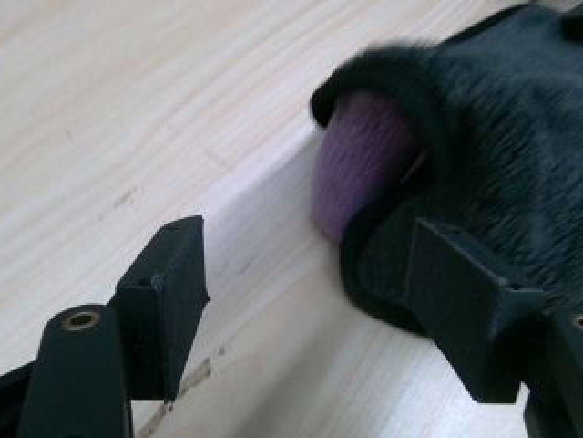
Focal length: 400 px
### Pixel [53, 254] is further than pixel [113, 329] by how much?
10.1 cm.

### depth of pixel [301, 61] relative to pixel [521, 307], how much more
15.8 cm.

### Find the distance between pixel [325, 225] and the camera.
17.2 cm.

### How much distance separates the camera from pixel [285, 283]?
16.5 cm.

### Give the depth of pixel [215, 300] relative to the camera.
16.0 cm.

